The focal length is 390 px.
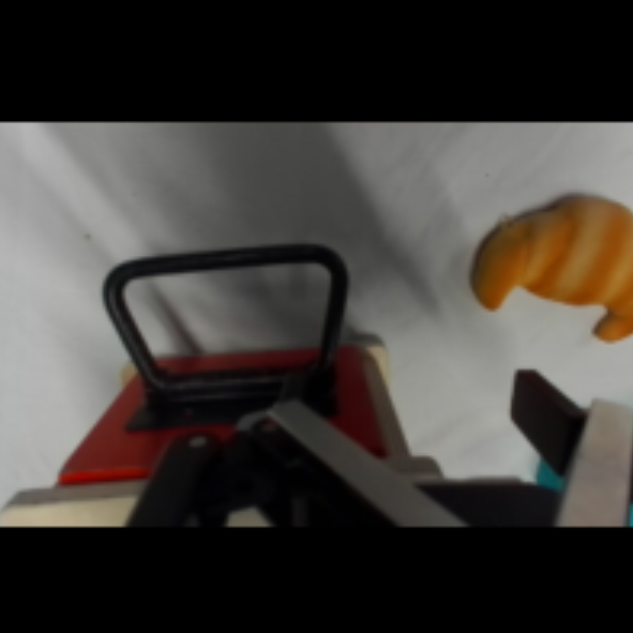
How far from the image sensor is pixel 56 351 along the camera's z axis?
0.229 m

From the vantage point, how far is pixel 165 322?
22.5 cm

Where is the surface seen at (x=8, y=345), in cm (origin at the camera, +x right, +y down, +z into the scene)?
(-17.4, 1.7, 22.7)

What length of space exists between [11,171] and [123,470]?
0.514 ft

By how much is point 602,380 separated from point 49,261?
0.341 metres

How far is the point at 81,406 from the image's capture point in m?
0.243

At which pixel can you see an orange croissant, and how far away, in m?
(573,265), 0.197 m

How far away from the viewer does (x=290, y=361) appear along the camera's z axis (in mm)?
210

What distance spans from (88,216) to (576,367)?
302mm

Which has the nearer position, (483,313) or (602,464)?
(602,464)

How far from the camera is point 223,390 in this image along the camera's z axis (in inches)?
7.24

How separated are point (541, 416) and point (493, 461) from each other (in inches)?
6.70

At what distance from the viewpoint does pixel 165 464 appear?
0.308 ft

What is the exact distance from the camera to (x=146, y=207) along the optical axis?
0.203m

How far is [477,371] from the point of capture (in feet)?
0.805

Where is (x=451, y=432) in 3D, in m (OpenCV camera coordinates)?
(0.093, 0.080, 0.261)

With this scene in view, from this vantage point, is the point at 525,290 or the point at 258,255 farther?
the point at 525,290

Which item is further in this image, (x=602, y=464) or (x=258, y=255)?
(x=258, y=255)
